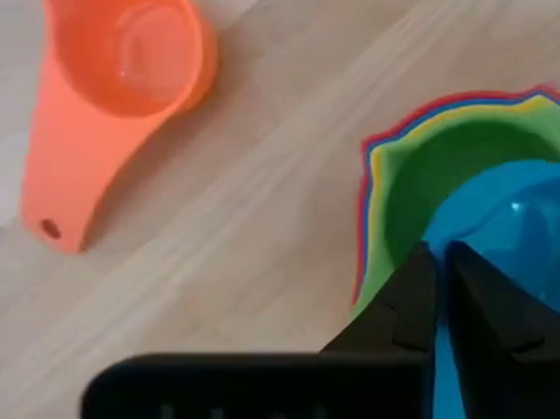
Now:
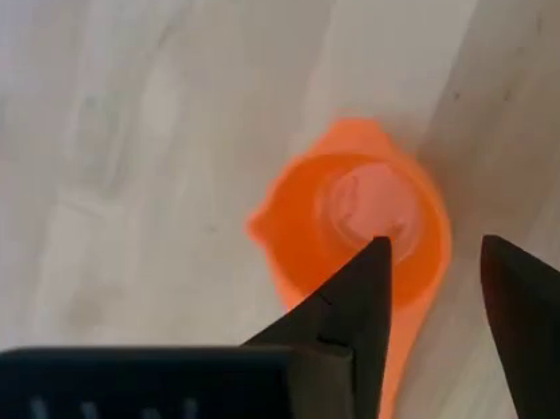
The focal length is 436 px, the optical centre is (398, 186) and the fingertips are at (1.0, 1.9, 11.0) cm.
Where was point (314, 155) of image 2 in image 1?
out of view
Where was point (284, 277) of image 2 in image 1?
[59, 59]
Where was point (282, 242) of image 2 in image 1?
[70, 29]
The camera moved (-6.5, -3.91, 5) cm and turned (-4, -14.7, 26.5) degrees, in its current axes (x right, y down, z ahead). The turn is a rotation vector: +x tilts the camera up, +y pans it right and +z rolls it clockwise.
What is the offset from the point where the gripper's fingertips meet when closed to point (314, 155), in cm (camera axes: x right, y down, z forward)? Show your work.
In image 1: out of view, so can't triangulate
Depth by eye ≈ 12.9 cm
Right of the camera = (x − centre x) × depth ÷ focal length = (314 − 398) × 12.9 ÷ 436 = -2.5 cm
Down from the camera = (y − centre y) × depth ÷ focal length = (155 − 186) × 12.9 ÷ 436 = -0.9 cm
Offset = (right, down, depth) − fingertips = (-2.5, -0.9, 12.9) − (1.0, 1.9, 11.0) = (-3.5, -2.8, 1.9) cm
If I closed now, would that point be between the fingertips? no
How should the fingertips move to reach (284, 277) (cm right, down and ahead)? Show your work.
In image 1: (59, 59)
Lens distortion: small
Corrected for the turn = (59, 59) rotated by (4, 14.7, -26.5) degrees = (183, 168)
Disparity in y = 168 − 277 = -109 px
Pixels from centre = 168 − 186 = -18 px
Depth = (focal length × move down − pixels from centre × move ahead) ÷ disparity = (436 × (-3.91) − (-18) × 5) ÷ (-109) = (-1704.76 − (-90)) ÷ (-109) = -1614.76 ÷ (-109) = 14.8 cm
Right of the camera = (x − centre x) × depth ÷ focal length = (284 − 398) × 14.8 ÷ 436 = -3.9 cm
Down from the camera = (y − centre y) × depth ÷ focal length = (277 − 186) × 14.8 ÷ 436 = 3.1 cm
Offset = (right, down, depth) − fingertips = (-3.9, 3.1, 14.8) − (1.0, 1.9, 11.0) = (-4.9, 1.2, 3.8) cm
If I closed now, would that point be between the fingertips? no
